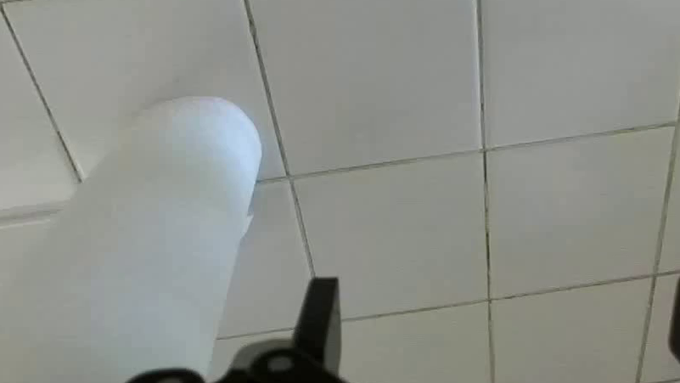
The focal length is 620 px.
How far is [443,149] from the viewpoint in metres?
0.337

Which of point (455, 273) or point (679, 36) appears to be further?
point (455, 273)

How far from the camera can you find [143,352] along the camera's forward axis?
7.25 inches

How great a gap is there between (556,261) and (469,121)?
115 millimetres

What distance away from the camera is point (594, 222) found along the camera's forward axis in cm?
36.3

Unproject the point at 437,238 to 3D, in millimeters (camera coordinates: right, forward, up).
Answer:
(59, 368, -28)

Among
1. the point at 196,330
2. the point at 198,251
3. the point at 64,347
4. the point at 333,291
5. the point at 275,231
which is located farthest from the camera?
the point at 275,231

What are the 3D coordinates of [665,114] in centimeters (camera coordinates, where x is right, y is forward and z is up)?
(17.6, 32.6, 4.2)

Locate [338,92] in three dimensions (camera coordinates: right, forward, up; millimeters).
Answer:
(0, 321, 50)

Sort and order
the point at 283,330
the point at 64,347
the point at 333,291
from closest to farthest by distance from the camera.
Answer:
the point at 333,291
the point at 64,347
the point at 283,330

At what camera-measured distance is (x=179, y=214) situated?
0.788 feet

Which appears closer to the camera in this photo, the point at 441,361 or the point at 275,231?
the point at 275,231

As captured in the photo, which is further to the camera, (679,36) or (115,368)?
(679,36)

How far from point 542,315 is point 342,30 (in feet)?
0.751

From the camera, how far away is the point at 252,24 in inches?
11.97

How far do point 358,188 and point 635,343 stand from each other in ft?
0.761

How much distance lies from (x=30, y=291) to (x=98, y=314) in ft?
0.076

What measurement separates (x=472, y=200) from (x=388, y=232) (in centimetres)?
5.3

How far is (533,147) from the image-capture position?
33.7 centimetres

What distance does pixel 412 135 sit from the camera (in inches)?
13.12

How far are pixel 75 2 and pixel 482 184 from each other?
0.223 meters

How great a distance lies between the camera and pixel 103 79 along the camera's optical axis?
319 mm

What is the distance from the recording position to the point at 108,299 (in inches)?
7.56
